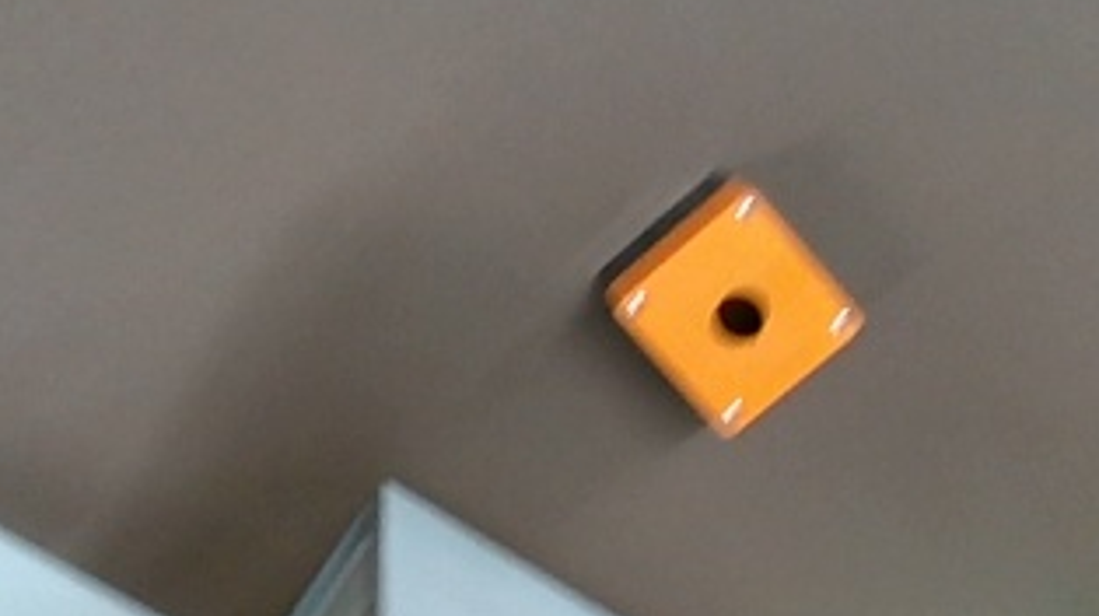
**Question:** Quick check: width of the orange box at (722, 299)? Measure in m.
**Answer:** Roughly 0.077 meters.

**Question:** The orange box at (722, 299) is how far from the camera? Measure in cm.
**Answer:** I'd estimate 55.7 centimeters.

